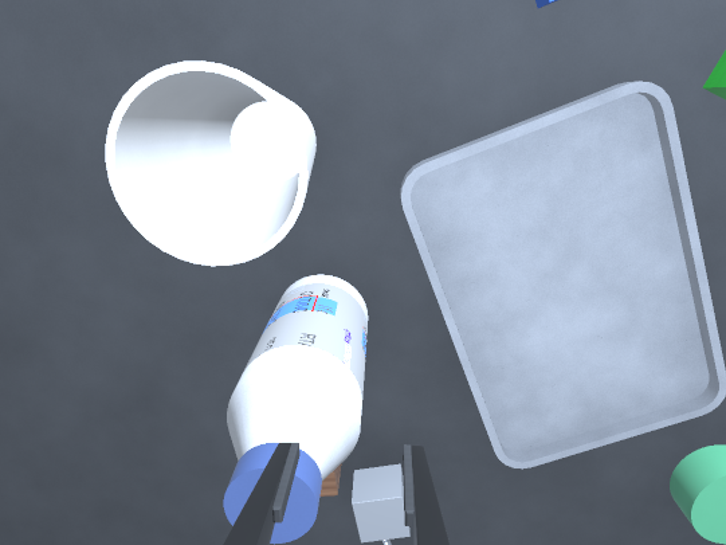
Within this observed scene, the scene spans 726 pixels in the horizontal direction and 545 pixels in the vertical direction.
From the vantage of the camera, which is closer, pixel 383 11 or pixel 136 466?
pixel 383 11

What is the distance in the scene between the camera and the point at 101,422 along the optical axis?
345mm

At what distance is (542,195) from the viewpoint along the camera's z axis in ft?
0.942

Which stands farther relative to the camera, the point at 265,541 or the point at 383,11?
the point at 383,11

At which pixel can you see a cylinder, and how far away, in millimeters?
(725, 494), 315 millimeters

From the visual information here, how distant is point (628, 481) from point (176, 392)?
0.974 ft

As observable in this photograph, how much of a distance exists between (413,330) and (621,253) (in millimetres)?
124

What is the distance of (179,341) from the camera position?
32.6cm

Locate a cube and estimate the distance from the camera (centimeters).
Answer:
[379, 504], 32.0 centimeters

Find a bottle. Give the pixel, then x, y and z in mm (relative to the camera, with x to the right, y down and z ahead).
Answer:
[301,396], at (-22, 45, 196)

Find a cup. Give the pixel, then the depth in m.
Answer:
(210, 161), 0.258 m

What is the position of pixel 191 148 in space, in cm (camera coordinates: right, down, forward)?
(-7.5, -5.4, 23.9)

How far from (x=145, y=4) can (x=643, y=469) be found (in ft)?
1.293

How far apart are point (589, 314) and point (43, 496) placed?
1.224ft

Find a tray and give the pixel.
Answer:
[572,274]

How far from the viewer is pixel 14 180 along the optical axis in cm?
29.9

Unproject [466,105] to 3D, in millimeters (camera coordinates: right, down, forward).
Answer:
(53, -86, 278)

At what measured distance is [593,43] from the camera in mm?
266

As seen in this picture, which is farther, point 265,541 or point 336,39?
point 336,39

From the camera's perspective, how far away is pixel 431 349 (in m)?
0.321

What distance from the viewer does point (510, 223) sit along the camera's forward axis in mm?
293

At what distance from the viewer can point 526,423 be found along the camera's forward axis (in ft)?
1.087
